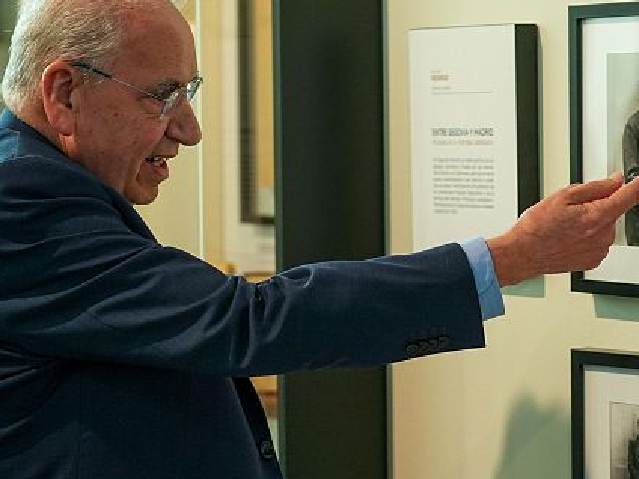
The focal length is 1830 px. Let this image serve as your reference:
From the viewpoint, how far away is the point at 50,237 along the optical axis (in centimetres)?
228

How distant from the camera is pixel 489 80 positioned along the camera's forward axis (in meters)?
2.76

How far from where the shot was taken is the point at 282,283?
89.2 inches

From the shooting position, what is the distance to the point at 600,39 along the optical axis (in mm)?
2579

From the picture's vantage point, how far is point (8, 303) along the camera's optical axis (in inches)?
90.5

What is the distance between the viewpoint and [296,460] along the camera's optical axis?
2.97 m

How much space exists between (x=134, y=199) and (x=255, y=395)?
324mm

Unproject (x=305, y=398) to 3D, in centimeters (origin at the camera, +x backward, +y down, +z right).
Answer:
(-296, 26, -2)

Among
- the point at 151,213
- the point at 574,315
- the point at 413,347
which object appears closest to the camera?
the point at 413,347

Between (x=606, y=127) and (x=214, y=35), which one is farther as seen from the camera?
(x=214, y=35)

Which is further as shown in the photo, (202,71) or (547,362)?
(202,71)

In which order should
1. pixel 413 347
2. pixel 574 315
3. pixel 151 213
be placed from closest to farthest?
1. pixel 413 347
2. pixel 574 315
3. pixel 151 213

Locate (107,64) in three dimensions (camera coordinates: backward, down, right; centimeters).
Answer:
(-237, -23, -27)

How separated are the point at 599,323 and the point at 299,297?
0.59 m

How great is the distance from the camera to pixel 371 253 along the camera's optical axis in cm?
299

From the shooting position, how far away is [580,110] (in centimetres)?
262

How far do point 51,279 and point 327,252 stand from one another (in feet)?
2.49

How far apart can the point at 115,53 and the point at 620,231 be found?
751 mm

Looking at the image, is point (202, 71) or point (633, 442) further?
point (202, 71)

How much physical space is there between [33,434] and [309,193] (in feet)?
2.38

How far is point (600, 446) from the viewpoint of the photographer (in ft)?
8.58

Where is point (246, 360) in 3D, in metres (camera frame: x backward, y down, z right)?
(-2.23, 0.15, -0.09)

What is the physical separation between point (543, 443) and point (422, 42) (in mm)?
661
